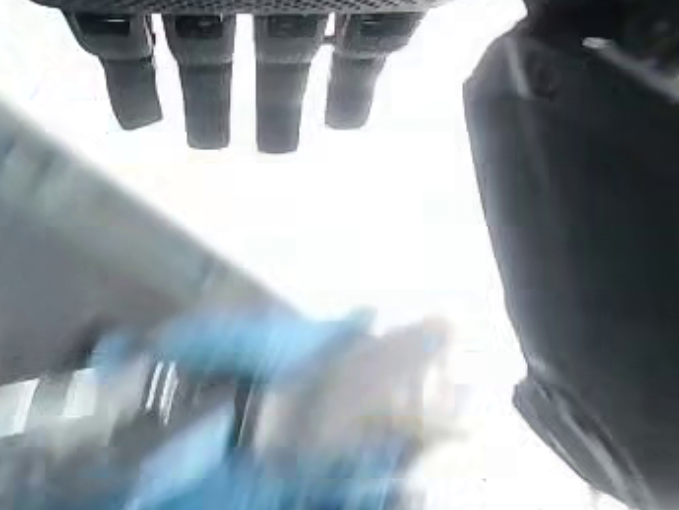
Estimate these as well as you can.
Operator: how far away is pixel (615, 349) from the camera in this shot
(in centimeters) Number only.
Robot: 8.0
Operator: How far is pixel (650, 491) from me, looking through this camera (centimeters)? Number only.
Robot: 9.3
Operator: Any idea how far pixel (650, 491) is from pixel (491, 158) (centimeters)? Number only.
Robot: 5.4
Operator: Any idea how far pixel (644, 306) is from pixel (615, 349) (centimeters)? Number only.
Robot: 0.9
